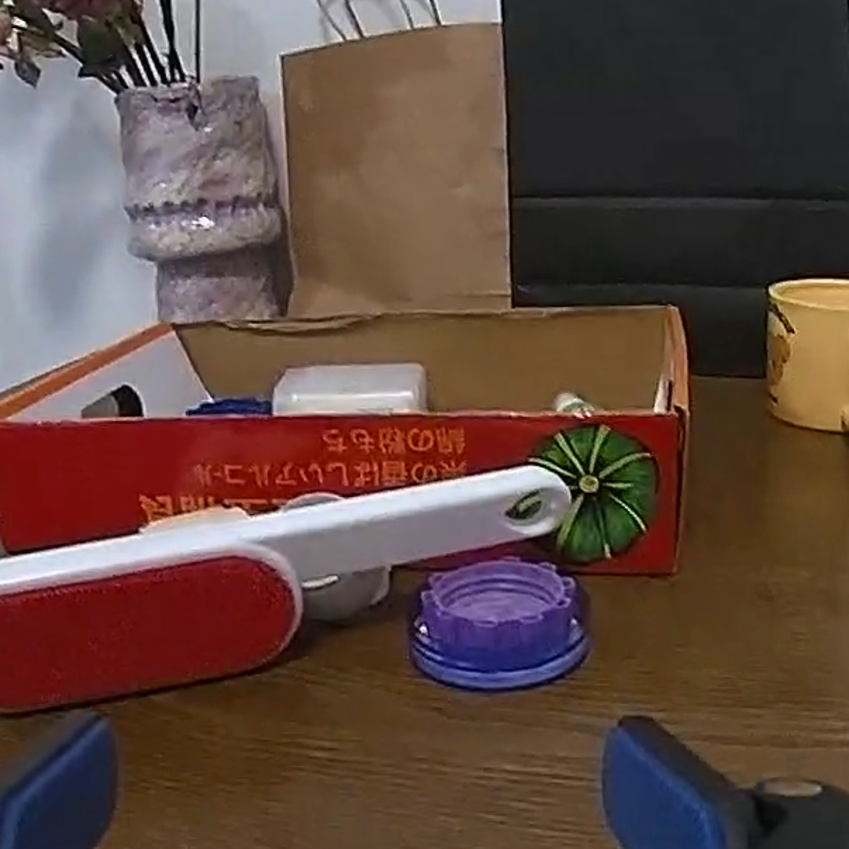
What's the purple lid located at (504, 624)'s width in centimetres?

6.1

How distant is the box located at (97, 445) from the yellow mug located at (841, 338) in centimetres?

40.9

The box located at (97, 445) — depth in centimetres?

46.7

